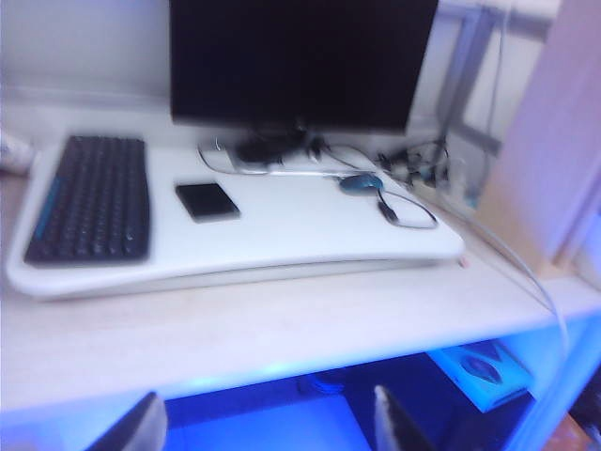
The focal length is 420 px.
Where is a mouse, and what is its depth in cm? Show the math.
Pixel: (363, 183)
Endpoints: (339, 185), (382, 182)
Size in the image = sqrt((382 - 339)**2 + (185 - 182)**2) = 43 px
Physical size ~ 9.1 cm
Distance from the camera = focal length * physical size / size in the image = 420 * 9.1 / 43 = 88.9 cm
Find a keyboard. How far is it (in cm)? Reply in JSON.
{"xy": [95, 215], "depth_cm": 62.1}
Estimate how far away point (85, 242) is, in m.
0.563
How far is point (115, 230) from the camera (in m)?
0.598
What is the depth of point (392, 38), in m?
0.895
